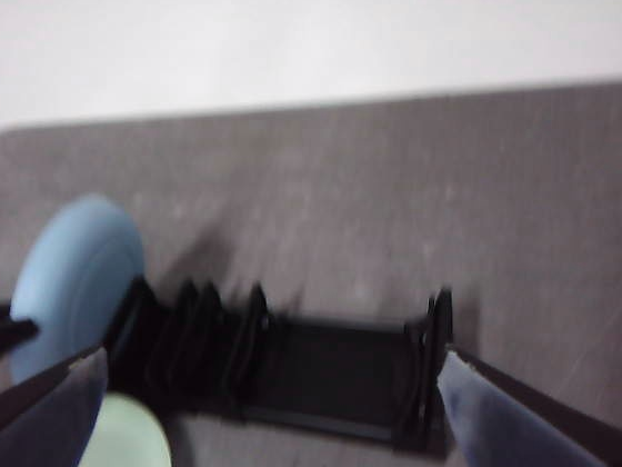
What three-part shift, in the hand's frame, reaches the rack seen at (333,379)? Roughly is fine.
Right by 55 millimetres / down by 199 millimetres / forward by 278 millimetres.
